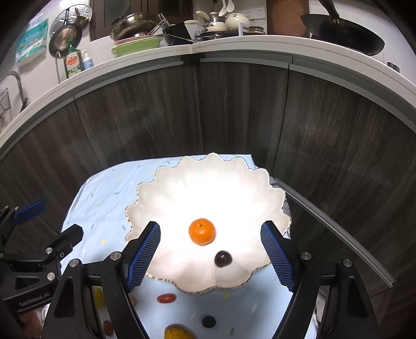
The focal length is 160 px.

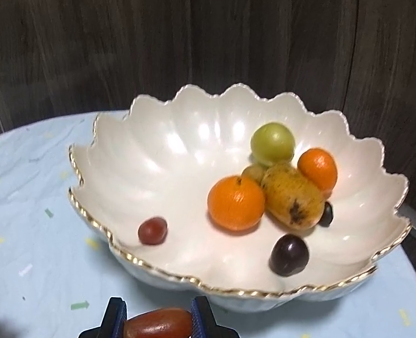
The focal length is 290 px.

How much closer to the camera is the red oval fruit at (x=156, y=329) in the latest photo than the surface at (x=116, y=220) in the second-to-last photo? 22.2cm
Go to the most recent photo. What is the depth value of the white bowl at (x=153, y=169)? 29.6cm
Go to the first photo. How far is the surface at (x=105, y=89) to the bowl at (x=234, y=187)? 48.6cm
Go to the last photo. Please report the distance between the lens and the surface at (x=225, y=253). 21.4cm
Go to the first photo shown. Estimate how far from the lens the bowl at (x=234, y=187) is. 34.8cm
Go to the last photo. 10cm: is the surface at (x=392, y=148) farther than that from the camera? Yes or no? yes
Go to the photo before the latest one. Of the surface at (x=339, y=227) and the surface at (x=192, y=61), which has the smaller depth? the surface at (x=339, y=227)
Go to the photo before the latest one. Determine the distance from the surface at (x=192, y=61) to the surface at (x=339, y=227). 72.0cm
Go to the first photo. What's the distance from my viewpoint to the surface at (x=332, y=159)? 27.3cm
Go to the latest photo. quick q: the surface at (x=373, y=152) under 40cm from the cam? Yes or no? yes
